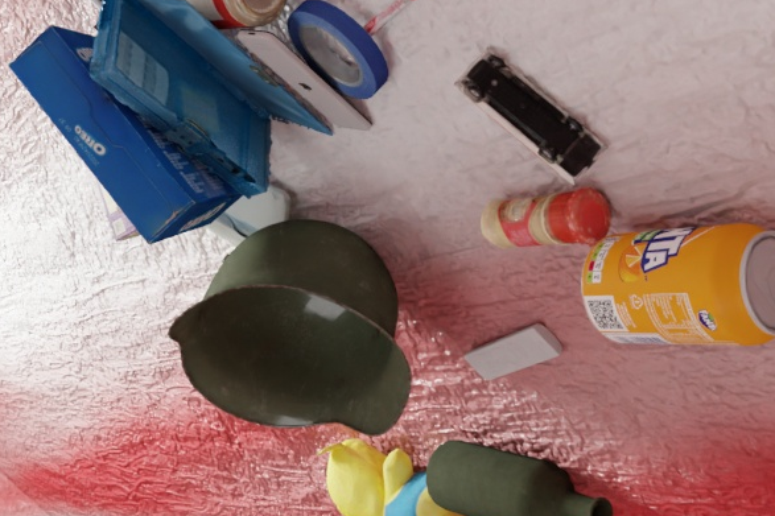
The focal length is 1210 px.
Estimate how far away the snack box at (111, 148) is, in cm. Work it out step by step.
Edges: (31, 42), (202, 226)
True size ≈ 22.9 cm
Size in the image = √((202 - 31)² + (226 - 42)²) = 251 px
Depth = focal length · true size / size in the image = 1210 · 22.9 / 251 = 110.4 cm
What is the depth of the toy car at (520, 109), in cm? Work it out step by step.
Edges: (473, 64), (593, 164)
True size ≈ 11.3 cm
Size in the image = √((593 - 473)² + (164 - 64)²) = 156 px
Depth = focal length · true size / size in the image = 1210 · 11.3 / 156 = 87.6 cm
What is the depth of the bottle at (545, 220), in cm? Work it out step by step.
Edges: (480, 219), (611, 214)
True size ≈ 10.0 cm
Size in the image = √((611 - 480)² + (219 - 214)²) = 131 px
Depth = focal length · true size / size in the image = 1210 · 10.0 / 131 = 92.4 cm
